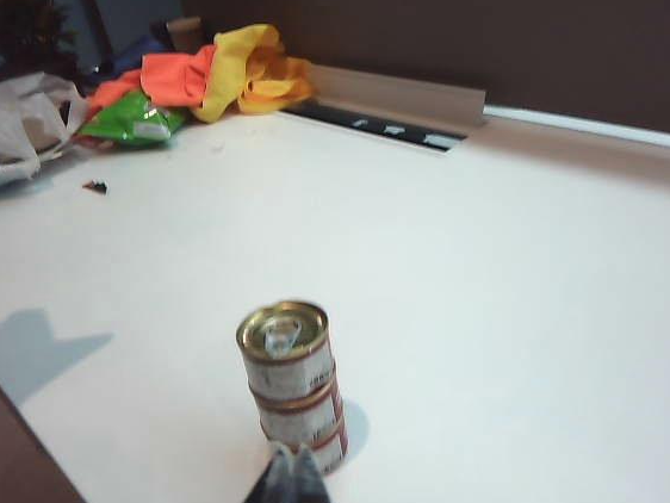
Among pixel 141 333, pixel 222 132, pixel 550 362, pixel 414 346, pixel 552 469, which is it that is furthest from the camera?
pixel 222 132

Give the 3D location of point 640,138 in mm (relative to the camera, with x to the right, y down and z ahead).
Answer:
(392, -145, 689)

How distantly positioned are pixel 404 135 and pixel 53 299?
503 millimetres

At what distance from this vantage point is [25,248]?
653 mm

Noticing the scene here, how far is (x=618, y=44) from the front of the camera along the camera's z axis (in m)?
0.623

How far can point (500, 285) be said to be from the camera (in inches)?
19.35

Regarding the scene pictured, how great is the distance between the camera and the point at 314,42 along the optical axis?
3.158 ft

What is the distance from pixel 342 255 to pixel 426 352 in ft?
0.529

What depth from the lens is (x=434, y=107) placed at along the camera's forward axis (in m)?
0.814

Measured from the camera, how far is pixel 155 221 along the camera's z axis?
2.205ft

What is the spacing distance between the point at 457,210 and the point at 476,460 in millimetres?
316

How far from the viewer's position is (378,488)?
34.5 centimetres

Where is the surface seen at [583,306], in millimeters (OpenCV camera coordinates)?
(209, 47, 454)

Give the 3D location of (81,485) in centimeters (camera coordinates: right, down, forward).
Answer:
(-17.1, 15.8, 37.4)

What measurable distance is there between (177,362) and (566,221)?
1.335 ft

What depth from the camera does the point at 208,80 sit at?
931mm

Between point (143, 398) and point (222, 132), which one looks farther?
point (222, 132)

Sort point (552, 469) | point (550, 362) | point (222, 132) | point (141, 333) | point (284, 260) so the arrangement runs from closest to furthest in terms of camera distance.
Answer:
point (552, 469) < point (550, 362) < point (141, 333) < point (284, 260) < point (222, 132)

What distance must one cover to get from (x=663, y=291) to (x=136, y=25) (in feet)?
11.118

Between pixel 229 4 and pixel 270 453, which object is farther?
pixel 229 4

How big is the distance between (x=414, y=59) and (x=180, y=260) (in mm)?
487

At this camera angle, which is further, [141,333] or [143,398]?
[141,333]

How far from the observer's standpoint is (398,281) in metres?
0.514
